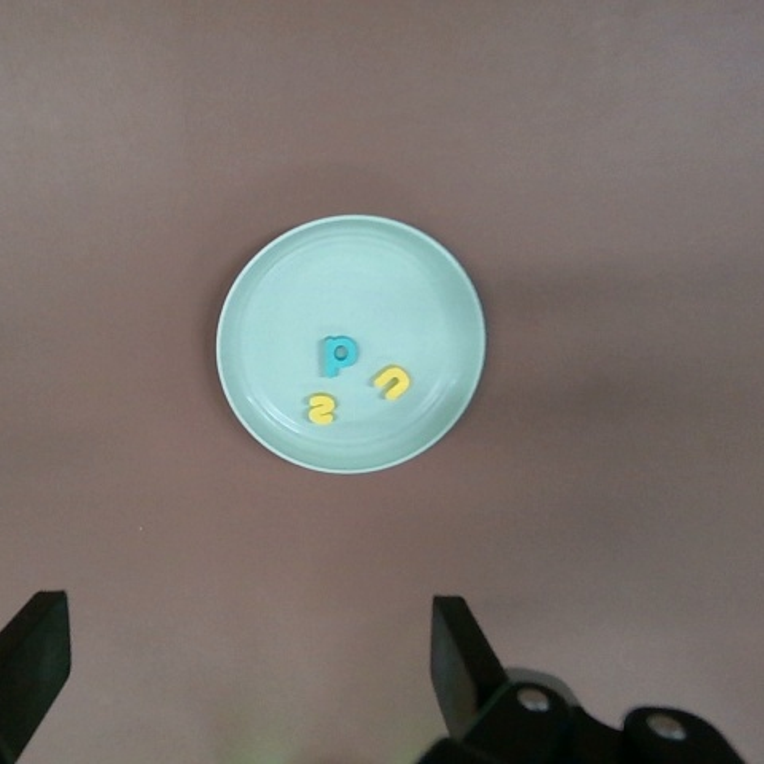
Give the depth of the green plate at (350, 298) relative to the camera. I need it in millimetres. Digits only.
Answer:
464
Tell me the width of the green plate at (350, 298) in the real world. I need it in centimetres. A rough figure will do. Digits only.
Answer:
20
